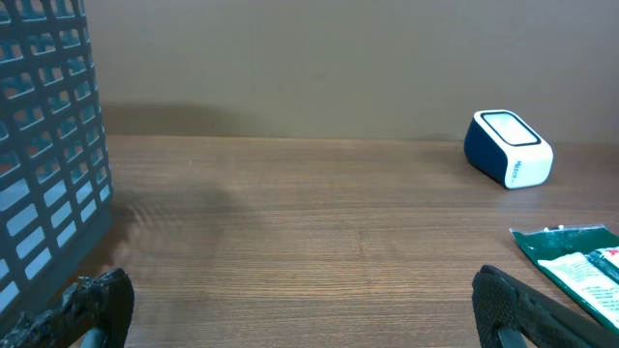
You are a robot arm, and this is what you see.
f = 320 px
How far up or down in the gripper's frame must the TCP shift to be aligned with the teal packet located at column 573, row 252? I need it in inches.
6.5 inches down

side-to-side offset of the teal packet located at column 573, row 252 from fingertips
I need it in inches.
11.9 inches right

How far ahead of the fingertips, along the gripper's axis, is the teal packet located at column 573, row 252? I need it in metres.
0.211 metres

